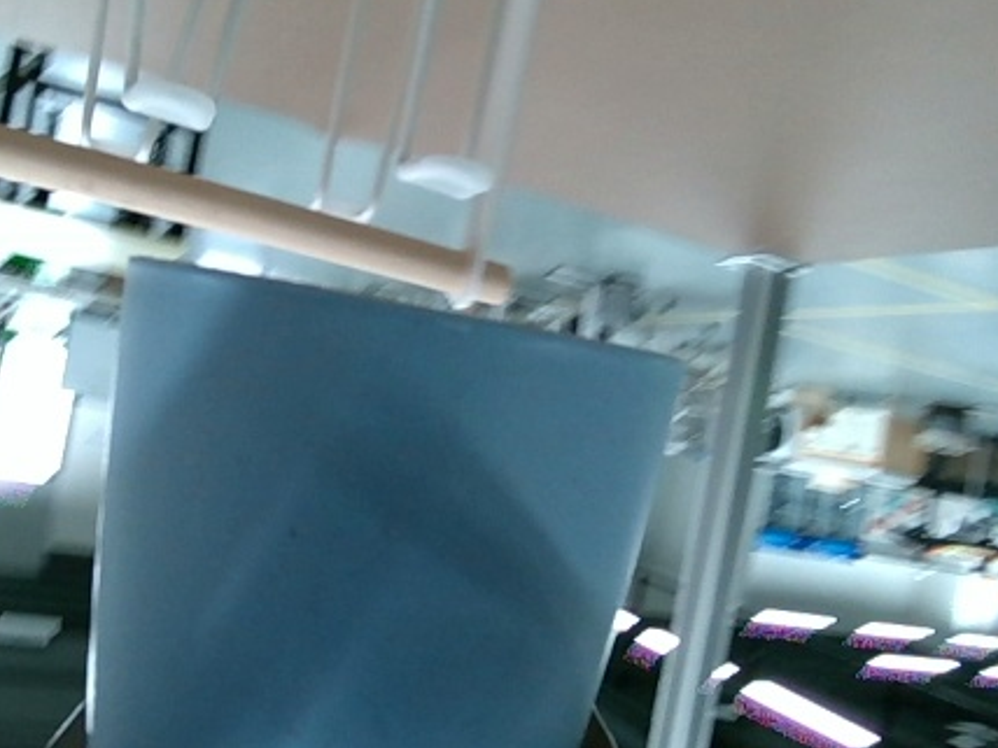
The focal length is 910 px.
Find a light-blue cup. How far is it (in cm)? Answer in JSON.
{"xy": [376, 506], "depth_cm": 9.8}
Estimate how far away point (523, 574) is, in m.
0.104
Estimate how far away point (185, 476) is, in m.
0.099
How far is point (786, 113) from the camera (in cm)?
52.4
